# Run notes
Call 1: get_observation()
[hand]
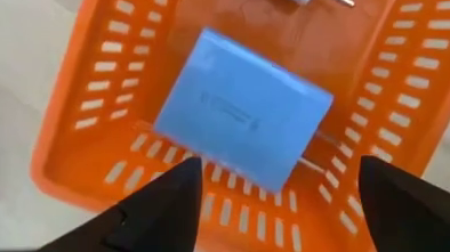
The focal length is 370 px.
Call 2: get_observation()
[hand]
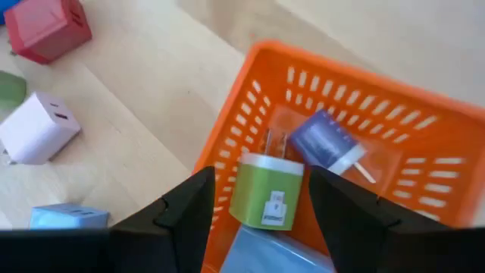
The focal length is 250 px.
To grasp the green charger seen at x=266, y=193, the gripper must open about 3 centimetres.
